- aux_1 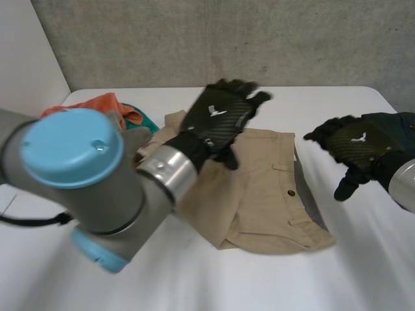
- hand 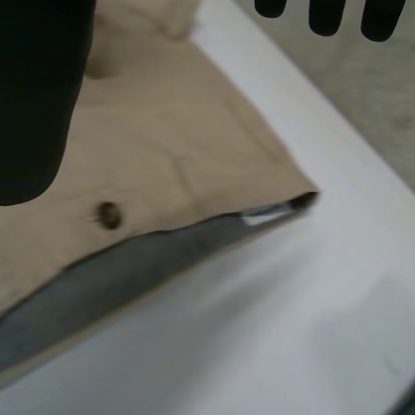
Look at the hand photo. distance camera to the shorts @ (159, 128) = 33.0 centimeters.
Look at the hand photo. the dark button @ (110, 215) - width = 1.6 centimeters.
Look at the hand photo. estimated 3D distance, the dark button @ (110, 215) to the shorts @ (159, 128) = 10.1 centimeters.
